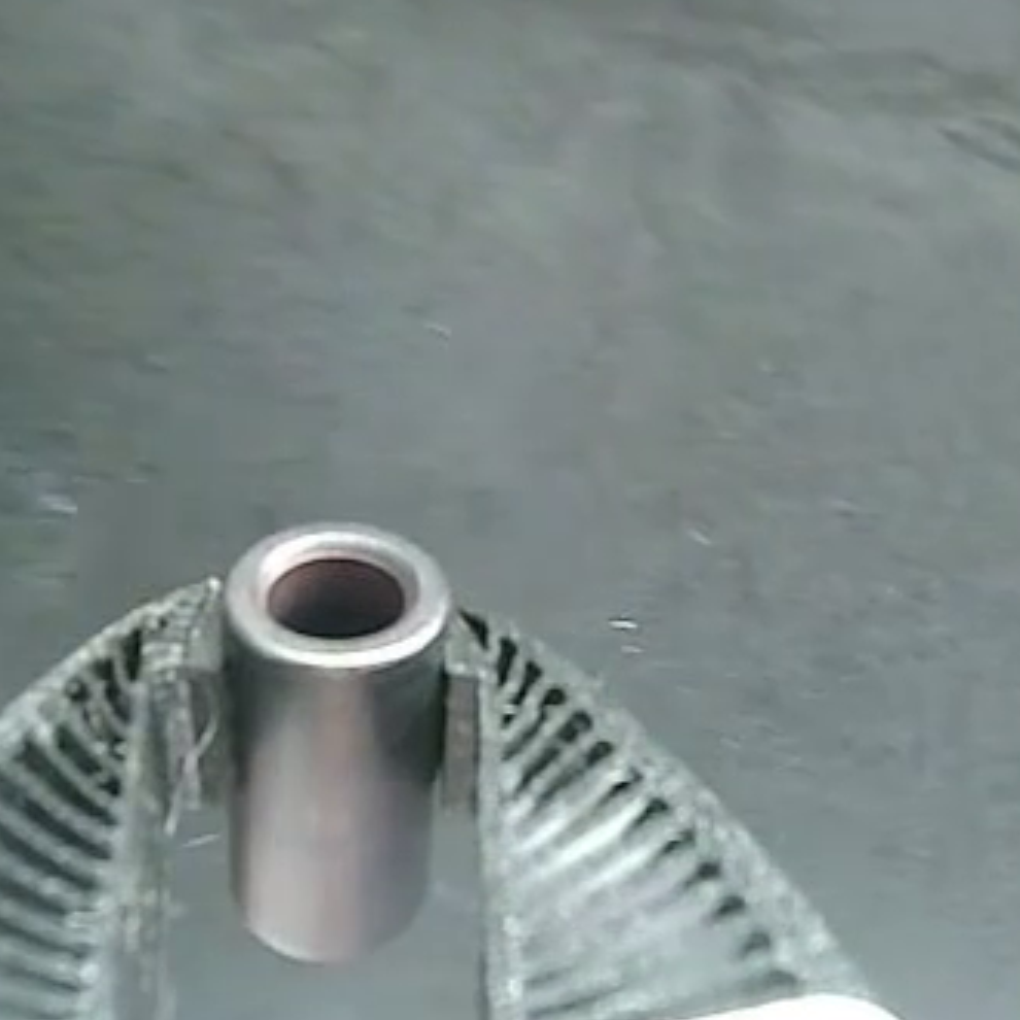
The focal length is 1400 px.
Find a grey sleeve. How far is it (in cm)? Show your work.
Position in the image: (335, 749)
Edges: (230, 747), (443, 738)
Apparent span = √((443 - 230)² + (747 - 738)²) = 213 px
True span ≈ 1.8 cm
Depth = focal length × true span / apparent span = 1400 × 1.8 / 213 = 11.8 cm
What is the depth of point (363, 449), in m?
0.224
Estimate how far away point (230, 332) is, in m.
0.220
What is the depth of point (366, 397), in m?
0.225
